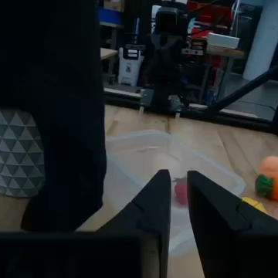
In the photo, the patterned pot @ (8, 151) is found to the left of the gripper.
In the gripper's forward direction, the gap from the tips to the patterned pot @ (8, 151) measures 18 centimetres.
